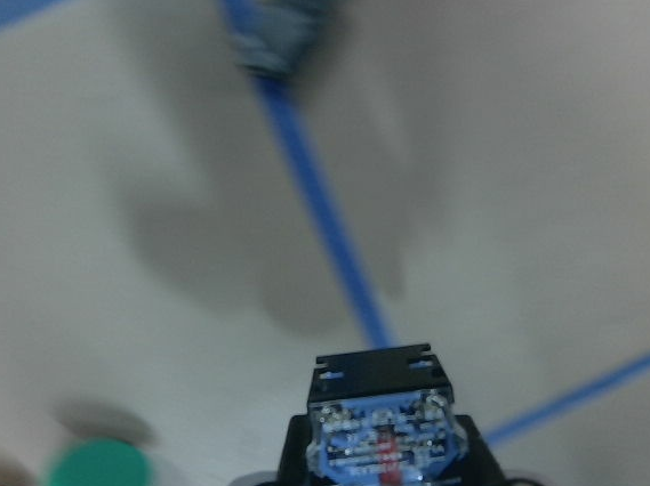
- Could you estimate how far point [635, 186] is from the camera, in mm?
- Roughly 226 millimetres from the viewpoint.
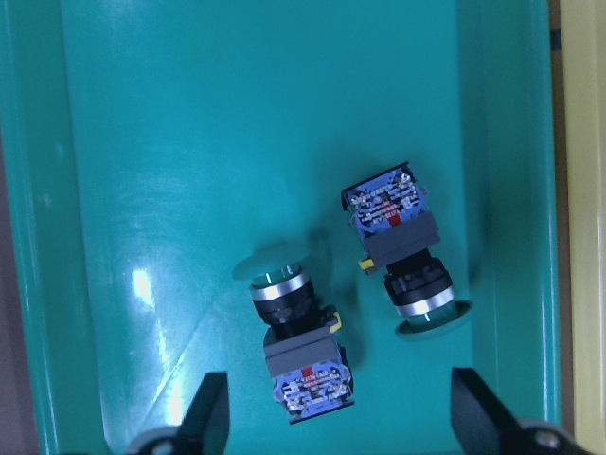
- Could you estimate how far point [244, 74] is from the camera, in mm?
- Roughly 220 millimetres from the viewpoint.
